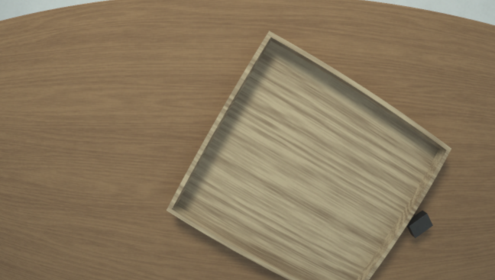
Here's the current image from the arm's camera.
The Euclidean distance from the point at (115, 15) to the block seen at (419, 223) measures 379 mm.
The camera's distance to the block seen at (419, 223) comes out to 274 mm.
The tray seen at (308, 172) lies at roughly 289 mm from the camera.
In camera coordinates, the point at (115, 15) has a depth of 299 mm.
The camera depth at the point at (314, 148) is 287 mm.
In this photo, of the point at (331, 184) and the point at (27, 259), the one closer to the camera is the point at (331, 184).
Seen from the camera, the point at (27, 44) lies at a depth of 312 mm.
